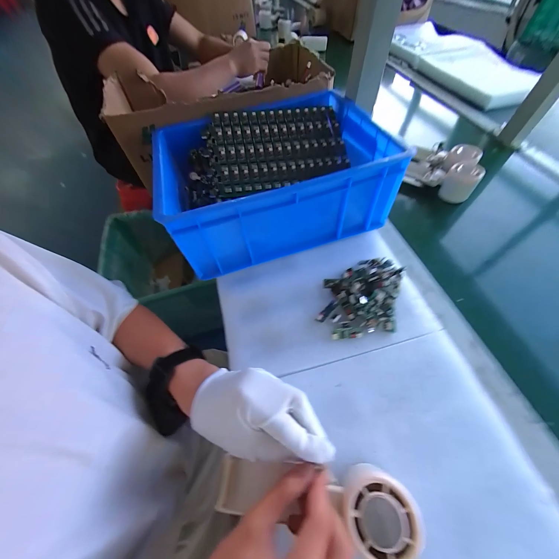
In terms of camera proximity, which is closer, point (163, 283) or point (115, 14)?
point (115, 14)

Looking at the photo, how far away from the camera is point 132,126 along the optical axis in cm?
40.4

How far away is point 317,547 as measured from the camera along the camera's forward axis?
159 millimetres

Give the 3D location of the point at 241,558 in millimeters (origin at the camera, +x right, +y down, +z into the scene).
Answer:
(-27, 195, 165)

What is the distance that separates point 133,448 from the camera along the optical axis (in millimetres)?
233

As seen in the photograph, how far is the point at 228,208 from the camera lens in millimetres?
284

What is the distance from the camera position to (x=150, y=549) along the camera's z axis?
265mm

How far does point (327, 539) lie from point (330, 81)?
2.048 ft

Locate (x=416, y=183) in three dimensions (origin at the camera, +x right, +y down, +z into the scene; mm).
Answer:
(314, -219, 538)

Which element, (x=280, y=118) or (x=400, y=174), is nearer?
(x=400, y=174)

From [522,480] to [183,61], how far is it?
1528 millimetres

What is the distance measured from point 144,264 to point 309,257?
1015 millimetres

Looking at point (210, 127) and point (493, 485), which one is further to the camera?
point (210, 127)

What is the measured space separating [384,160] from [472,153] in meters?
0.326

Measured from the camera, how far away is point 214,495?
362 millimetres

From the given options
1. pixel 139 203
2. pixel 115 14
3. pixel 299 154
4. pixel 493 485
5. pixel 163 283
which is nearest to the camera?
pixel 493 485

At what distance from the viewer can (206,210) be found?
0.911 ft

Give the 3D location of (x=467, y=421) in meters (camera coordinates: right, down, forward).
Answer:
(0.200, 0.151, 0.250)

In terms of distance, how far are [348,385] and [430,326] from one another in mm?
136

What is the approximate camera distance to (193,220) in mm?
282

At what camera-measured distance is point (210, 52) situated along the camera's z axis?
921 millimetres

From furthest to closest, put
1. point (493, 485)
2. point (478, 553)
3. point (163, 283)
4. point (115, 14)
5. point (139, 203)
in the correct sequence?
1. point (163, 283)
2. point (139, 203)
3. point (115, 14)
4. point (493, 485)
5. point (478, 553)

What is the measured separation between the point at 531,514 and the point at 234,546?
26.5 centimetres
